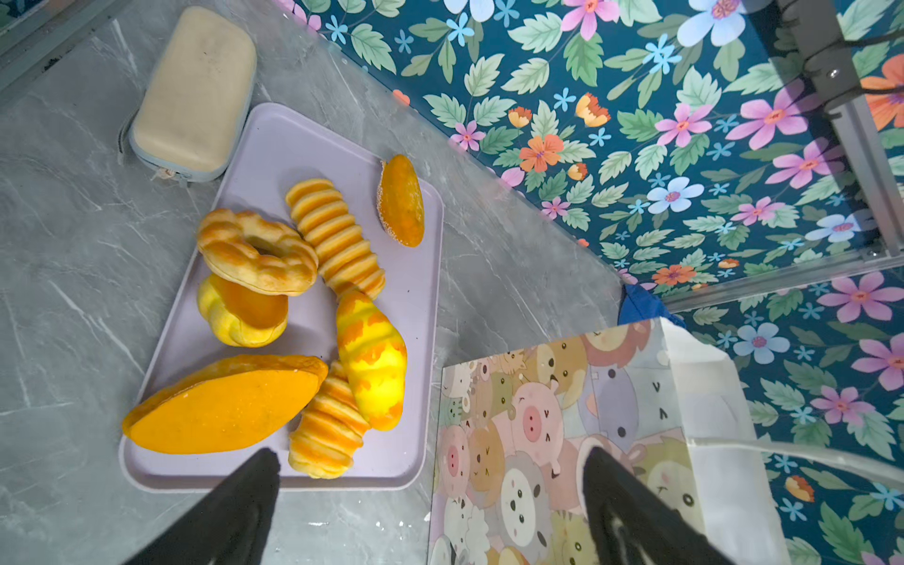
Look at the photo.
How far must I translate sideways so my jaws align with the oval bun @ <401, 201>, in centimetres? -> 3.5 to the left
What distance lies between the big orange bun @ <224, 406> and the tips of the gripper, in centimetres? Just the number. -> 22.1
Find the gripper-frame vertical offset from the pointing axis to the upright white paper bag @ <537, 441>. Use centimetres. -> 13.8 down
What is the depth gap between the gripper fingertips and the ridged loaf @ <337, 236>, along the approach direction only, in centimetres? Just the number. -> 26.7
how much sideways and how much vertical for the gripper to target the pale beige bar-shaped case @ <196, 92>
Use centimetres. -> 22.2 to the left and 10.7 up
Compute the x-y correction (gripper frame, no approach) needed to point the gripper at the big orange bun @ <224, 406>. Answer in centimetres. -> 15.8 to the left and 9.8 down
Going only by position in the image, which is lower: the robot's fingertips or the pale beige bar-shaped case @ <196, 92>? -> the robot's fingertips
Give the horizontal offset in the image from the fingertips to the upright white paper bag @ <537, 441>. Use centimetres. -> 8.9 to the right
